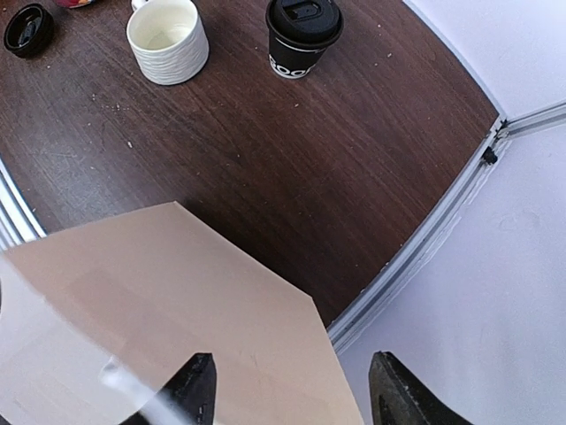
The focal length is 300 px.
Q1. what's the real distance pixel (x=374, y=274) to pixel (x=443, y=188)
(in mm) Reply in plain English.
A1. I'd say 177 mm.

Q2. what's the real distance pixel (x=388, y=136) to pixel (x=483, y=331)
(in mm) Reply in plain English.
A2. I'd say 292 mm.

Q3. what's the real distance pixel (x=453, y=314) to pixel (x=476, y=86)
(in mm) Reply in plain English.
A3. I'd say 410 mm.

Q4. Please tell me the depth of pixel (x=425, y=43) as seen from the camera. (in mm) Reply in plain English.
A4. 435 mm from the camera.

Q5. Which has more distance from the camera: pixel (x=483, y=331) or pixel (x=374, y=274)? Reply in plain English.
A5. Pixel (x=374, y=274) is further away.

Q6. How far away from the viewer does pixel (x=443, y=188) sit in mm? Reply in plain English.
A6. Close to 428 mm.

